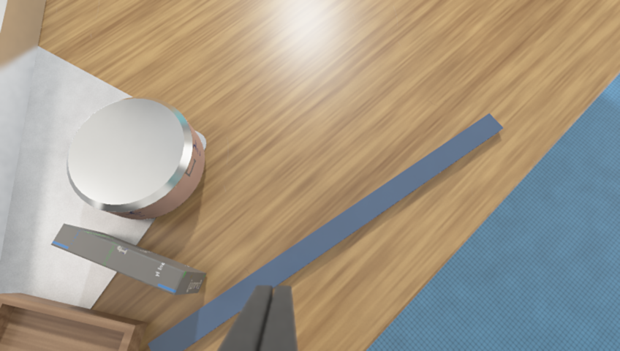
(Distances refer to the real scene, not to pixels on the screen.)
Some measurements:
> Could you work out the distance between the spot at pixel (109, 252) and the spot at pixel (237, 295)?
8.1 cm
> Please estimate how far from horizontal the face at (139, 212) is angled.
89 deg
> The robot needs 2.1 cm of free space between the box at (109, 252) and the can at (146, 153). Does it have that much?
no
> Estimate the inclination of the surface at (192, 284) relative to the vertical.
0 deg
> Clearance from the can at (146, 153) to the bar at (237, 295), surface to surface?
7.0 cm
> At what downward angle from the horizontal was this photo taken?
71 deg
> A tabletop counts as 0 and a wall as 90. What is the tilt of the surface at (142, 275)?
0 deg
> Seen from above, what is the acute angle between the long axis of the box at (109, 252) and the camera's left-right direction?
20 deg
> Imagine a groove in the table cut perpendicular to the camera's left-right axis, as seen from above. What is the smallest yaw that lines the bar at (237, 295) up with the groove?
58 deg
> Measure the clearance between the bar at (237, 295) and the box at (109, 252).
1.0 cm
